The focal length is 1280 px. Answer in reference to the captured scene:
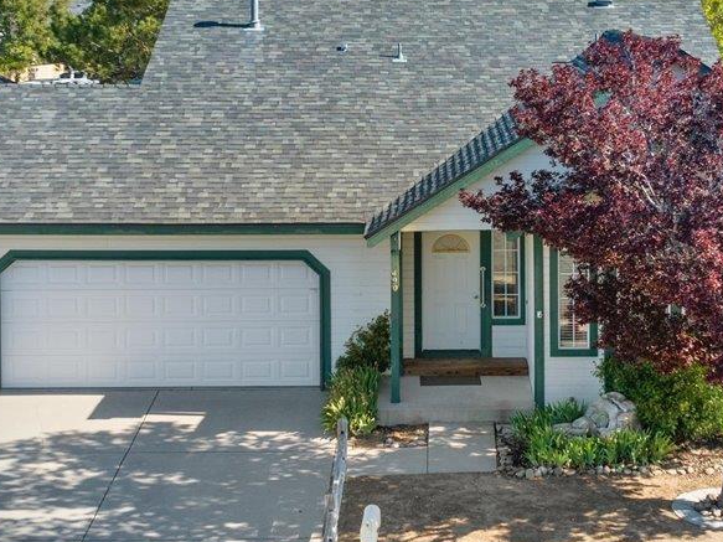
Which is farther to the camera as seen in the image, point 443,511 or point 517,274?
point 517,274

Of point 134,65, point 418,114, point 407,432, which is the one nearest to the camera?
point 407,432

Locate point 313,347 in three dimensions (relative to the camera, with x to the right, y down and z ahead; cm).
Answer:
(-74, 118, 1969)

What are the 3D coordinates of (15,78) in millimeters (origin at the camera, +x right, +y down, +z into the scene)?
(-14435, -8035, 54261)

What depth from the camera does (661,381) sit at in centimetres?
1680

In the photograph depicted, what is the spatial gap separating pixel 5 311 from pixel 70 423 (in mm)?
2501

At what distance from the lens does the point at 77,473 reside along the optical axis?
16293 mm

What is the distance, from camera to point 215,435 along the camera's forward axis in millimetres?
17603

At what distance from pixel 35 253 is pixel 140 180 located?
6.37 ft

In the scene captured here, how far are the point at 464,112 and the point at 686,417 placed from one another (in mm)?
7130

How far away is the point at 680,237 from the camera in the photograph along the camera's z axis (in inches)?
516

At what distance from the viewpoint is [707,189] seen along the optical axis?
13129 millimetres

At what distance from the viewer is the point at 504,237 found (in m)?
19.3

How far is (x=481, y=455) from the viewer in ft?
54.6

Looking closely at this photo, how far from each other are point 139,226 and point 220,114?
314cm

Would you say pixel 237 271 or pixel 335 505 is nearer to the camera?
pixel 335 505

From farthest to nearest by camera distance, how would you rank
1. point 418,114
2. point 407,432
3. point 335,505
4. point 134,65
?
1. point 134,65
2. point 418,114
3. point 407,432
4. point 335,505

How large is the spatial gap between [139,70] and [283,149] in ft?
83.7

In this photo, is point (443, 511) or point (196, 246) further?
point (196, 246)

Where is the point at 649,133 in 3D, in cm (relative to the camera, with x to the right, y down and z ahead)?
(310, -148, 1363)

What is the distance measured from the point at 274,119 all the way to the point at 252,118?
0.38 meters

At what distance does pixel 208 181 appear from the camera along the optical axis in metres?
20.0

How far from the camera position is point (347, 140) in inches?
821
